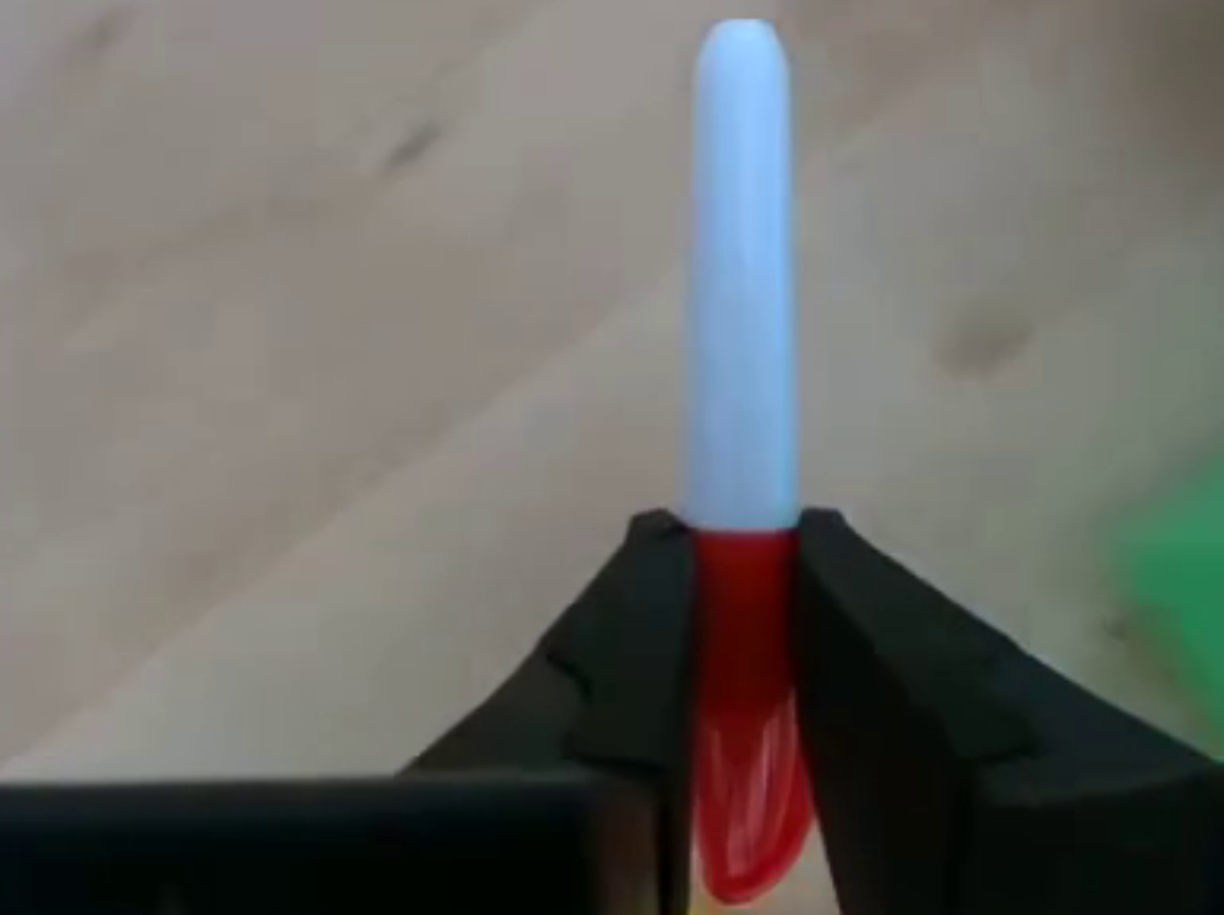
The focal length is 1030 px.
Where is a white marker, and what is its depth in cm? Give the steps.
Position in the image: (745, 366)
Edges: (694, 276), (793, 276)
Span in the image = 793 - 694 = 99 px
Actual span ~ 1.1 cm
Depth = focal length * actual span / span in the image = 1030 * 1.1 / 99 = 11.4 cm
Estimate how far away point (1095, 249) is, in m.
0.18
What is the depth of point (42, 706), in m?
0.15
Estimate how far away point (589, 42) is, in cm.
17.4
